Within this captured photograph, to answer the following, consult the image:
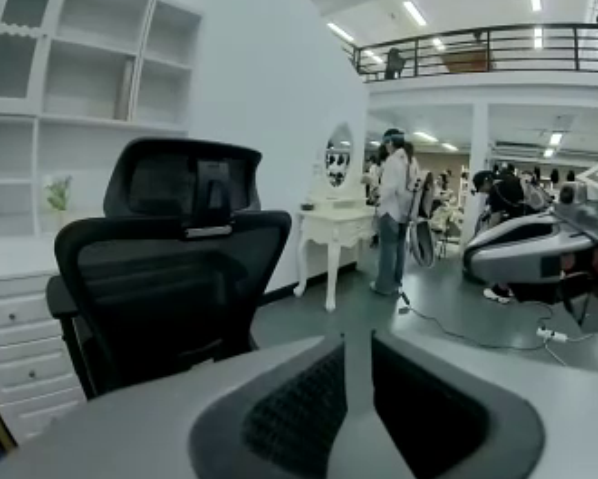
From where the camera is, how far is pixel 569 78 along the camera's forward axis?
203.4 cm

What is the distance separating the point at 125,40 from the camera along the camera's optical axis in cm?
106.6

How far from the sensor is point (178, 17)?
1.11m

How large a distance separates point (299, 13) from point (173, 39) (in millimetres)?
1153

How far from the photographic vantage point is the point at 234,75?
1.59 m

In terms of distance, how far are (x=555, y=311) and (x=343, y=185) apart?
7.997 feet

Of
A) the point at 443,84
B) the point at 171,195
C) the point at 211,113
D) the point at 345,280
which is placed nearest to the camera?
the point at 171,195

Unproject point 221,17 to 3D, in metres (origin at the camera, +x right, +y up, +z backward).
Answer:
(-0.552, 1.363, -1.384)

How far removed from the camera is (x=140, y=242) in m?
0.48

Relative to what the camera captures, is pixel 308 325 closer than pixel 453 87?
Yes

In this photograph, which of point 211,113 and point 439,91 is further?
point 439,91

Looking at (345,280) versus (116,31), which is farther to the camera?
(345,280)

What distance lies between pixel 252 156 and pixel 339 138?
207.7cm

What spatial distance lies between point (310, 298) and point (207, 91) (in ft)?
5.94

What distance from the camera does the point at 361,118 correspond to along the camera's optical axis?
264.7 cm

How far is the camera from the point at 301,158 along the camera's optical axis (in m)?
2.21

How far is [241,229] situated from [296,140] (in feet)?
5.50

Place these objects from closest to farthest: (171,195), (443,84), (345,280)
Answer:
(171,195)
(345,280)
(443,84)

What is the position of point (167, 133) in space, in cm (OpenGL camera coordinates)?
(-68.4, 51.0, -128.9)

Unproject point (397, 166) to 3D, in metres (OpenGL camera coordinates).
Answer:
(0.779, 0.574, -2.008)

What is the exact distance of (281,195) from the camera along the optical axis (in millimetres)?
2156

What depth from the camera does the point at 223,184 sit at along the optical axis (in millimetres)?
504

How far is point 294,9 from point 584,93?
374.7 cm
